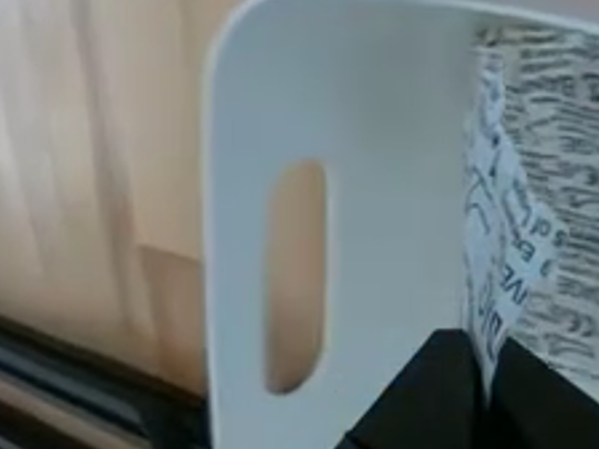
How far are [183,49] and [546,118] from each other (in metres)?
0.14

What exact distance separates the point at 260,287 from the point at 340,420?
0.05 m

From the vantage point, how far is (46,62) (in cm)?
34.1

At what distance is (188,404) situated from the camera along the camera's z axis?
334 mm

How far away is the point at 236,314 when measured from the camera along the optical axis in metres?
0.18

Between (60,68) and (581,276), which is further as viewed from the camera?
(60,68)

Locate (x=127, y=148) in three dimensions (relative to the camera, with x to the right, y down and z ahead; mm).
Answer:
(-61, -28, 321)

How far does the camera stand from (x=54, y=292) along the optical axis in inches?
15.41

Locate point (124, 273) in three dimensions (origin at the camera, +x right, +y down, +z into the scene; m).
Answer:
(-0.068, 0.019, 0.348)

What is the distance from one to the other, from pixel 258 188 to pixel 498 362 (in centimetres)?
8.7

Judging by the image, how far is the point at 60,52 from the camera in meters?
0.33

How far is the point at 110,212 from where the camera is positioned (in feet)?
1.12

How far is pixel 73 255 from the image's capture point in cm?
37.1

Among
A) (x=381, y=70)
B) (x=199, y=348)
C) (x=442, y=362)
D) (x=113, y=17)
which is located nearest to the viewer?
(x=442, y=362)

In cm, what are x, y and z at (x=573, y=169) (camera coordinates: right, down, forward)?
(6.1, -1.2, 18.7)

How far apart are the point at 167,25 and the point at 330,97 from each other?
12.8 cm

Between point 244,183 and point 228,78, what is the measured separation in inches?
0.94

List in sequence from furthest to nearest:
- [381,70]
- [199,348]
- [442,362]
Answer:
[199,348]
[381,70]
[442,362]

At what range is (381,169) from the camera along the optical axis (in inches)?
7.63

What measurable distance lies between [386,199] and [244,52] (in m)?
0.06

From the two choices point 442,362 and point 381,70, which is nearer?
point 442,362

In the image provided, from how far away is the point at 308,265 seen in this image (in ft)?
0.90
